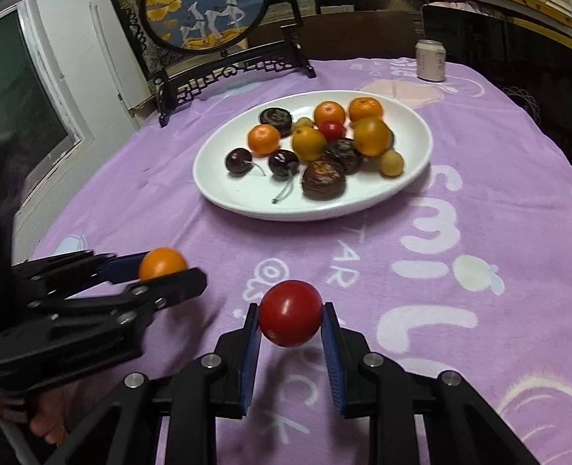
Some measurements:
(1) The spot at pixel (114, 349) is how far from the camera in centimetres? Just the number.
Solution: 8.0
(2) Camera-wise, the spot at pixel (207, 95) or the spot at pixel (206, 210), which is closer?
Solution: spot at pixel (206, 210)
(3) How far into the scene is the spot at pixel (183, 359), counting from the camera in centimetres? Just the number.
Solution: 15.8
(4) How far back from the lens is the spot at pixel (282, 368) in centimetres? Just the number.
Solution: 14.4
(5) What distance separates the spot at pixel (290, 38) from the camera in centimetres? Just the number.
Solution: 51.5
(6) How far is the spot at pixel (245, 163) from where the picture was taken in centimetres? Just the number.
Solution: 27.2
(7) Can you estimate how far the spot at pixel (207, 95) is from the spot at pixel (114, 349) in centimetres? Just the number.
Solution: 66.9
